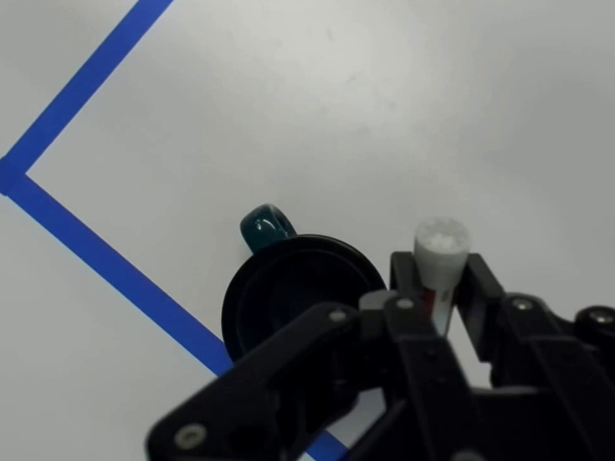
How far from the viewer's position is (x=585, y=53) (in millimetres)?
360

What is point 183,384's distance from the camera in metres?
0.390

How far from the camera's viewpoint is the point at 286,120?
0.390 meters

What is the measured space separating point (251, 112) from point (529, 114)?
22.6 cm

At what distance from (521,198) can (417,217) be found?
8.3 centimetres

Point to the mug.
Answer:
(301, 282)

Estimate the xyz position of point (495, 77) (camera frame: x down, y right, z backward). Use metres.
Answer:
(-0.124, 0.152, -0.369)

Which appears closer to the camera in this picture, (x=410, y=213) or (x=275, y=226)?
(x=275, y=226)

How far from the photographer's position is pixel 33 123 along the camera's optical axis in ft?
1.371

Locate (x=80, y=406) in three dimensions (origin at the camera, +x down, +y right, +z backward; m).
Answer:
(0.143, -0.184, -0.401)

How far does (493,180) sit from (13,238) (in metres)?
0.398

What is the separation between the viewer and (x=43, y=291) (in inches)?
16.10

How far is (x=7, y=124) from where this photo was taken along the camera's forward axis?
0.421 m

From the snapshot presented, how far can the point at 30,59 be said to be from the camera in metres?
0.423

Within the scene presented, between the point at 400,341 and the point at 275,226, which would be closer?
the point at 400,341

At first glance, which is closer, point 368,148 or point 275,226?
point 275,226

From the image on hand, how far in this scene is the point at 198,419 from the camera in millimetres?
88

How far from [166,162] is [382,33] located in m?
0.208
